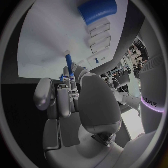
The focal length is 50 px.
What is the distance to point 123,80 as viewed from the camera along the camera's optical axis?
1145 millimetres

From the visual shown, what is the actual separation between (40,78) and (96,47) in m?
0.278

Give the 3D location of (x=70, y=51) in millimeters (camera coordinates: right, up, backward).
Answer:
(-40, 83, -136)

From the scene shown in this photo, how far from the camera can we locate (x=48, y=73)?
0.619ft

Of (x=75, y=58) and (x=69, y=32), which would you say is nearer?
(x=69, y=32)

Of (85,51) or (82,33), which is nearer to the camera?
(82,33)

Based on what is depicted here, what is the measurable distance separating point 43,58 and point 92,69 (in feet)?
1.088

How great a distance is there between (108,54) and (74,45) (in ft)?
0.644

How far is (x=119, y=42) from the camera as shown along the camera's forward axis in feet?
0.493

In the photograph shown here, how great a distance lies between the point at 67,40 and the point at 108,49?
0.589 ft

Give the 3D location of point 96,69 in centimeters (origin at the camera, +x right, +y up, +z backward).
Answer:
(13.2, 10.3, -41.9)

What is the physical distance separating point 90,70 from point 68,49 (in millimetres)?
277

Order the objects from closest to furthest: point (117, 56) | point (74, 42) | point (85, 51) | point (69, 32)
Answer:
point (69, 32) → point (74, 42) → point (85, 51) → point (117, 56)

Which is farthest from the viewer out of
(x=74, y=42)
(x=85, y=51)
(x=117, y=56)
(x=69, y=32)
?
(x=117, y=56)

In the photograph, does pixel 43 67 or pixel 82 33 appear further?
pixel 43 67

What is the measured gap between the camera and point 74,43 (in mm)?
115

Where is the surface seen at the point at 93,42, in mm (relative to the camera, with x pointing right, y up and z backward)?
(32, 93, -112)

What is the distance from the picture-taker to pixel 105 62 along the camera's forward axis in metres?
0.331

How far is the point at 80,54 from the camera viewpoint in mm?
168

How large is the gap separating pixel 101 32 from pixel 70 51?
0.342ft

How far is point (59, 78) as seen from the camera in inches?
11.03

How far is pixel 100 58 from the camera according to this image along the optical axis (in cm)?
22.9

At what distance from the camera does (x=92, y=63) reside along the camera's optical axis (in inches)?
10.25
